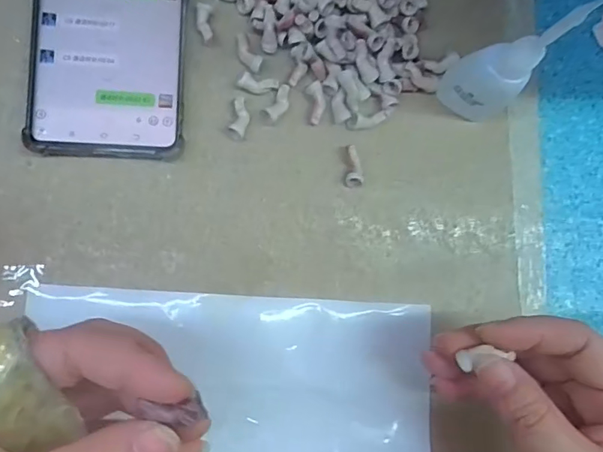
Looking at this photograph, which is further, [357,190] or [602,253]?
[602,253]

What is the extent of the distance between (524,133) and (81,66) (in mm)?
255

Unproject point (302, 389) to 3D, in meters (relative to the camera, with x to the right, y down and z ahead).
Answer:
(0.000, 0.089, 0.254)

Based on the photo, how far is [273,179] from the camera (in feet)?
0.841

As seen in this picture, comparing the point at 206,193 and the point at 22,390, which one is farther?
the point at 206,193

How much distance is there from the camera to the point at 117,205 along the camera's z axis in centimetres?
24.1

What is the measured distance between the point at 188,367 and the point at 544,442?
0.534 ft

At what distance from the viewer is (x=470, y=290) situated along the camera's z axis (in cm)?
27.1

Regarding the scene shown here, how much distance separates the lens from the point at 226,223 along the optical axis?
0.821 ft

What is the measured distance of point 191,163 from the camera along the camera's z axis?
25.0 centimetres

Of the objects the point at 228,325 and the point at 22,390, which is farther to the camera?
the point at 228,325

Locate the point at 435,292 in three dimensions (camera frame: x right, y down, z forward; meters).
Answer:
(0.076, 0.038, 0.268)

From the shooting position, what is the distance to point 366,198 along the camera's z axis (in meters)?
0.265

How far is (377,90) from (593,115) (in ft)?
0.461

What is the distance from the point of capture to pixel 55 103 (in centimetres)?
23.1

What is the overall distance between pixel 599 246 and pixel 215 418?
0.809 feet

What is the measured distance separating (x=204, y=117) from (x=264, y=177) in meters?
0.046

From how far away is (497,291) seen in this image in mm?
273

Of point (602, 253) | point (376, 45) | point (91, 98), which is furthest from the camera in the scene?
point (602, 253)

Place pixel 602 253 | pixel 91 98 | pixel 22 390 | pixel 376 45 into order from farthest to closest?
pixel 602 253 > pixel 376 45 > pixel 91 98 > pixel 22 390

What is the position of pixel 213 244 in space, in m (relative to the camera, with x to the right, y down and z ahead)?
(-0.048, 0.010, 0.248)

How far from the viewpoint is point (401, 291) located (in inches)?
10.42

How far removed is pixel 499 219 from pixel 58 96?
0.252 metres
